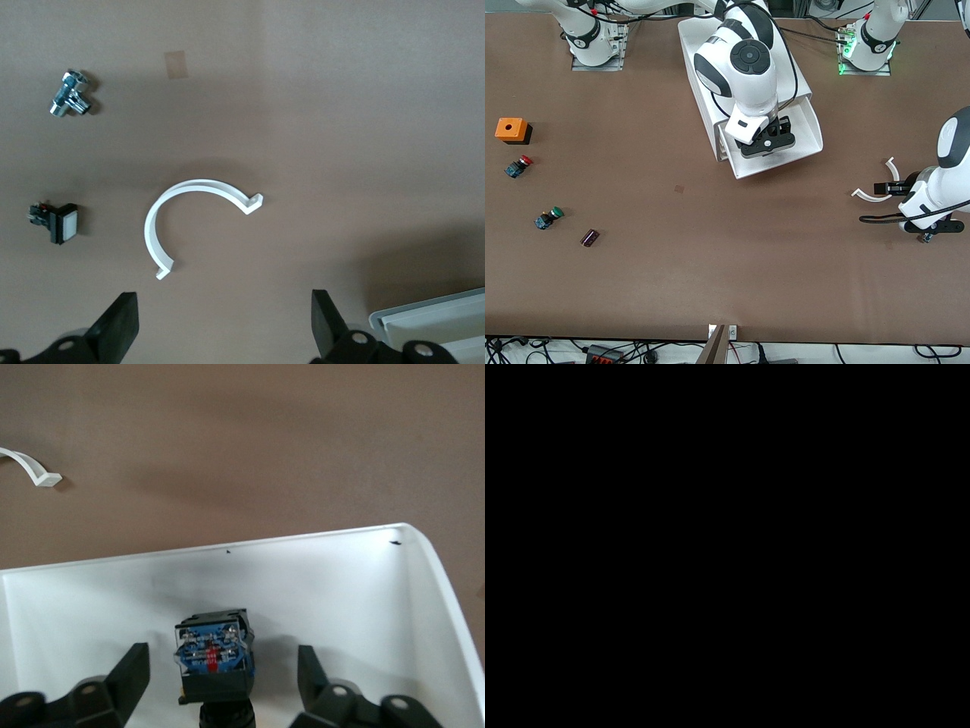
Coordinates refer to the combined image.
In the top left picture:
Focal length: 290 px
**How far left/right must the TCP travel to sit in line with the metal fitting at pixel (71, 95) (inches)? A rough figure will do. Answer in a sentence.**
Measured sideways from the fingers, the position of the metal fitting at pixel (71, 95) is 8 inches left.

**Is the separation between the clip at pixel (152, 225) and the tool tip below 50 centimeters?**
yes

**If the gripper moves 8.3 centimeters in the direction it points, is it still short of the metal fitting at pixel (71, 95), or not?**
yes

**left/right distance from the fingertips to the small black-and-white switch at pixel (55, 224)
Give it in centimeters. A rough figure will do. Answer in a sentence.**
The left/right gap between the gripper fingers and the small black-and-white switch at pixel (55, 224) measures 25 centimeters left.

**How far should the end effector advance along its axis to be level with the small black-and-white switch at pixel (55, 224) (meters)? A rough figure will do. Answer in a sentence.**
To be level with the small black-and-white switch at pixel (55, 224), the gripper must still advance 0.23 meters.

